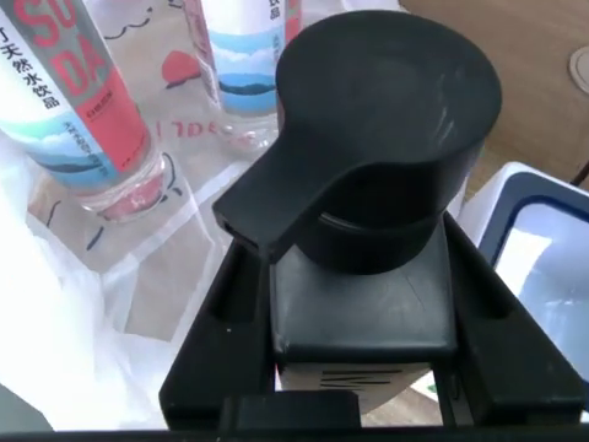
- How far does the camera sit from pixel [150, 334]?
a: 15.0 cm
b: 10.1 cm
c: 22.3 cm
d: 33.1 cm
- c
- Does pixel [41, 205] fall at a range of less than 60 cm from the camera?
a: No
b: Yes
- b
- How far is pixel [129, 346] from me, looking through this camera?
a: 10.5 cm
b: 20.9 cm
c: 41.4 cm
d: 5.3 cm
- b
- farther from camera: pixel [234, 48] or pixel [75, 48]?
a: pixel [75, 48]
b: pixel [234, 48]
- b
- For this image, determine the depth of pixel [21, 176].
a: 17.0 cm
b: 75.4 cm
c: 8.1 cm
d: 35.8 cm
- a
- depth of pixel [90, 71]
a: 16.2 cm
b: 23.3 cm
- a
